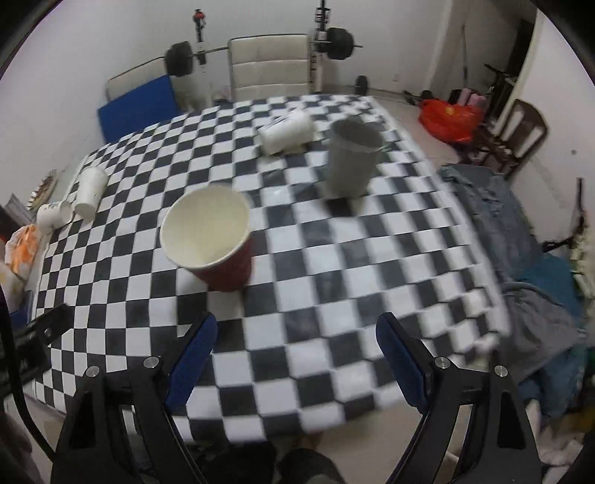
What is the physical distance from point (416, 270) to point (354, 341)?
13.8 cm

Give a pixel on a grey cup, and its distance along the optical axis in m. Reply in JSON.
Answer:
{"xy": [351, 160], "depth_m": 0.284}

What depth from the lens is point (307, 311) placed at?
271 millimetres

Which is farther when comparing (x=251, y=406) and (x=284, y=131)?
(x=284, y=131)

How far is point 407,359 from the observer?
0.273 ft

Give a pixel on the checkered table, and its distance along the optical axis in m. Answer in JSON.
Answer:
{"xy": [335, 268], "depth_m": 0.298}

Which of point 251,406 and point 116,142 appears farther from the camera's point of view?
point 116,142

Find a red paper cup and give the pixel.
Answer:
[212, 238]

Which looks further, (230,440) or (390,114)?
(390,114)

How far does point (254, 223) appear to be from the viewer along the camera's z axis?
0.33 metres

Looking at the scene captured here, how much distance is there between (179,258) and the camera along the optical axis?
0.19m

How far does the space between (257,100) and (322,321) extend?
57.0 cm

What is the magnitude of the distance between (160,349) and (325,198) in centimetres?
32.2

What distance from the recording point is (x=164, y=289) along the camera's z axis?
0.904 ft

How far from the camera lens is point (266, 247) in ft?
1.02

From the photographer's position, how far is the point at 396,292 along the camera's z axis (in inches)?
11.13

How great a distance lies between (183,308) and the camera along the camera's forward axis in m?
0.27

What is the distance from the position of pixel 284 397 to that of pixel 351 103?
2.188 ft

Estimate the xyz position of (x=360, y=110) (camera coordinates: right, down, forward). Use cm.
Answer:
(17.3, -37.9, 50.9)

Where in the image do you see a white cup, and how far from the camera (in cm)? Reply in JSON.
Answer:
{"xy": [286, 130], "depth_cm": 35.9}

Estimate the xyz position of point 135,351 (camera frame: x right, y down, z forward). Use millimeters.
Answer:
(-215, 132, 231)
